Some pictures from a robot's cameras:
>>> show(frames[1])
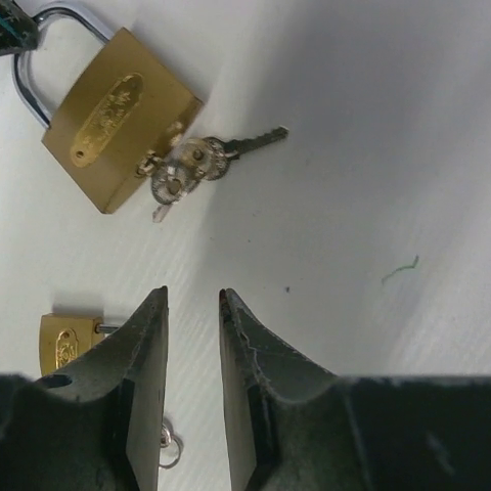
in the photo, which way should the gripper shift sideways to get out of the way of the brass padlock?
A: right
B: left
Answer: A: right
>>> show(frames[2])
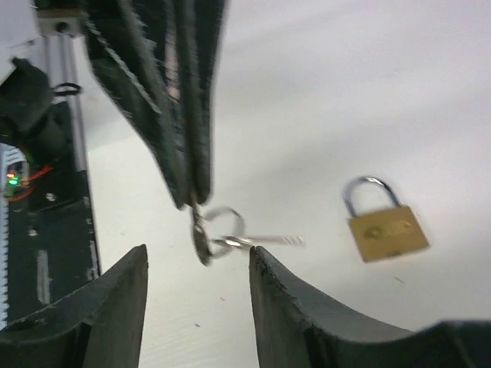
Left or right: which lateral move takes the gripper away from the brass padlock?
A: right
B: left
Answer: B: left
